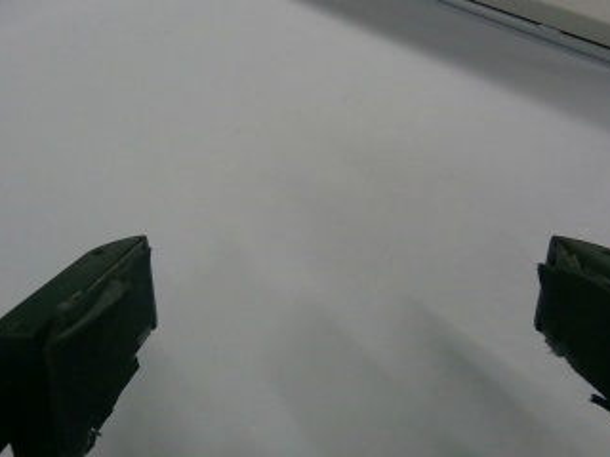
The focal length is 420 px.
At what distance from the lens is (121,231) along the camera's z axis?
0.523ft

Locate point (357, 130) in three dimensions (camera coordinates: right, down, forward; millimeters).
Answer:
(22, -42, 176)

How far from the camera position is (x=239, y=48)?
0.218 meters

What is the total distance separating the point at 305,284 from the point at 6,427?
0.298 feet

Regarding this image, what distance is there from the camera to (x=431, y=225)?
147mm

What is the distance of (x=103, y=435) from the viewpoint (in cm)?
11.9

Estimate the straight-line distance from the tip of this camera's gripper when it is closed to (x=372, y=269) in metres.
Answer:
0.031

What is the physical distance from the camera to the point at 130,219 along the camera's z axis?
0.162 metres

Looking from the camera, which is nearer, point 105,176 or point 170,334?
point 170,334

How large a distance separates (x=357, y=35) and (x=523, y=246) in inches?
5.44

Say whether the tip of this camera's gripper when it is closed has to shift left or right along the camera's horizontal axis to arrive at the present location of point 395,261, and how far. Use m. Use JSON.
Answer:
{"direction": "right", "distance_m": 0.021}

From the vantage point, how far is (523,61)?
0.189 metres

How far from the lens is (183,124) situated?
189 mm

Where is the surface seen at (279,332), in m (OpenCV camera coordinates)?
(-0.008, 0.033, 0.131)

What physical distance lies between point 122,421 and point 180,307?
0.122 ft

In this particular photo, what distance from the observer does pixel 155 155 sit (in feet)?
0.592

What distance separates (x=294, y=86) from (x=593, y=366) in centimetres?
16.3

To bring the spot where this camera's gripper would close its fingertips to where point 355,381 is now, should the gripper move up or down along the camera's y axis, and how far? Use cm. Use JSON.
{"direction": "down", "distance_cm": 3.6}

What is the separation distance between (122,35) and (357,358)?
0.223 meters

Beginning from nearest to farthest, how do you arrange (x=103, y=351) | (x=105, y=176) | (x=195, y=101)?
1. (x=103, y=351)
2. (x=105, y=176)
3. (x=195, y=101)

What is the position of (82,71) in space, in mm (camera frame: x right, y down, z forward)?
(-119, -84, 220)

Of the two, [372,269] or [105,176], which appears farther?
[105,176]

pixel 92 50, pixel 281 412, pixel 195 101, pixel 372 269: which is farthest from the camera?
pixel 92 50

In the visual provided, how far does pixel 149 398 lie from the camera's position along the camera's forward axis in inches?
4.86

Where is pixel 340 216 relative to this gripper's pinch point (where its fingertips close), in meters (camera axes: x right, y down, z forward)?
(0.003, -0.013, 0.041)

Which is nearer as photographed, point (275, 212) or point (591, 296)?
point (591, 296)

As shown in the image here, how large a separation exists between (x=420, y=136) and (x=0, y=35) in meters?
0.256
